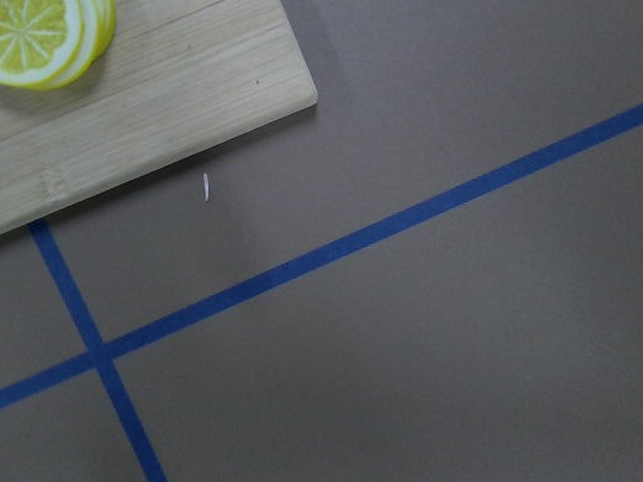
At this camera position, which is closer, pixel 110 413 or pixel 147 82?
pixel 147 82

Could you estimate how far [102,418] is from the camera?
300mm

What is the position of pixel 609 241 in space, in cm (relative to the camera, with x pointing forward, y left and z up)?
(29.9, -15.3, 0.0)

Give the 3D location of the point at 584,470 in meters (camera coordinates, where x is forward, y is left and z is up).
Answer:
(0.306, -0.142, -0.124)

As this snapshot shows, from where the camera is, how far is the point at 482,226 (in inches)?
11.72

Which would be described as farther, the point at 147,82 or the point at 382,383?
the point at 382,383

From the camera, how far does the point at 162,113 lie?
0.28 meters

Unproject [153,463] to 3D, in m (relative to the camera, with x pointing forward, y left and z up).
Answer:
(0.302, 0.093, -0.122)

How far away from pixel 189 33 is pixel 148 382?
0.611 feet

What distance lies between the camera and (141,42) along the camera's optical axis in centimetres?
27.4

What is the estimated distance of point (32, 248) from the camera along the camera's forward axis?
0.968 feet

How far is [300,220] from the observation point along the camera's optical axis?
296 millimetres

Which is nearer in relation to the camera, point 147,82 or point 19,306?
point 147,82

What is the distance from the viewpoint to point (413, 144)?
0.967 feet

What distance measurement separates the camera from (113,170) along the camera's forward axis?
27.7 cm

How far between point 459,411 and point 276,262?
0.417 feet

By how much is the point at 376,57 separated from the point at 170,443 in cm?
23.7

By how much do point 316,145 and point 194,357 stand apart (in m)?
0.13

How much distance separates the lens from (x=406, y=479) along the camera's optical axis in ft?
1.00

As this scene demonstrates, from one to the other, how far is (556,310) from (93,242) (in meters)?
0.25
